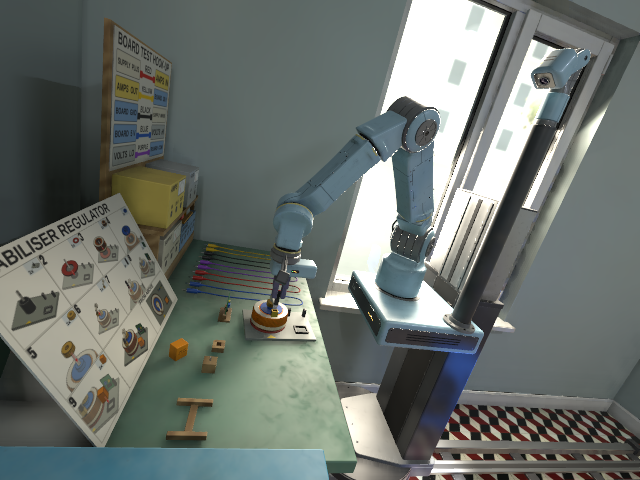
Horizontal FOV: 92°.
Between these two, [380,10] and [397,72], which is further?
[397,72]

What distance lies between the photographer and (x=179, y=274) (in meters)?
0.959

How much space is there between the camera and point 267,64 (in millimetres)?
1105

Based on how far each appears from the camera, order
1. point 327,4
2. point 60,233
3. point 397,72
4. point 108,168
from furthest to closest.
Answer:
point 397,72 → point 327,4 → point 108,168 → point 60,233

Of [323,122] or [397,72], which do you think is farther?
[397,72]

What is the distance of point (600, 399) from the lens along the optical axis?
2.095 m

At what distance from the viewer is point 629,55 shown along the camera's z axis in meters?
1.336

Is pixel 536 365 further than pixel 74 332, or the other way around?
pixel 536 365

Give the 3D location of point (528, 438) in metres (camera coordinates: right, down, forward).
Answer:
(1.166, 1.110, 1.735)

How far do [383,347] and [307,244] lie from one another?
723 mm

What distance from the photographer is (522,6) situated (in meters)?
1.263

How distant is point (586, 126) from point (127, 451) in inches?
79.08

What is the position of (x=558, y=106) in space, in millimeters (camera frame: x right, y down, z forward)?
(537, -301, 699)

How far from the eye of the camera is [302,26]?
108.4cm

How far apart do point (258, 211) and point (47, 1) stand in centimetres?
83.2

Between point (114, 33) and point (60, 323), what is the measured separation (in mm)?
578

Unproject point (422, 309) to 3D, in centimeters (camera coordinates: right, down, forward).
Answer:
(30.8, 20.9, 93.2)

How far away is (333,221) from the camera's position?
1.348 m

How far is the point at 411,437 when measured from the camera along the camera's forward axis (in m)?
1.096

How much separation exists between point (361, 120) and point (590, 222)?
132.9 cm

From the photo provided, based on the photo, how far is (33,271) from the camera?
42.4cm

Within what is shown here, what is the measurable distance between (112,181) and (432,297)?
97.8 centimetres

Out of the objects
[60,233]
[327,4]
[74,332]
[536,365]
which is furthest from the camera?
[536,365]
